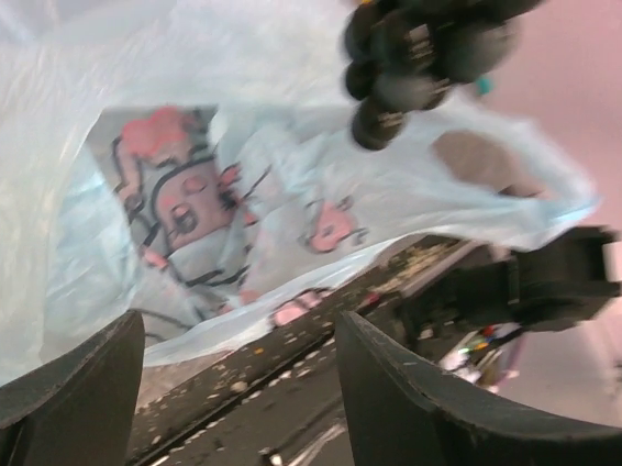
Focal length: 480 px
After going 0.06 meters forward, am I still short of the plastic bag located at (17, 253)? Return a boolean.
false
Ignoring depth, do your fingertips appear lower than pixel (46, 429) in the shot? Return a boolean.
false
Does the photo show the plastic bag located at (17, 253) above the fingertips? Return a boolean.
true
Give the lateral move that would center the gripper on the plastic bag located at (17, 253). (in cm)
left 7.8 centimeters
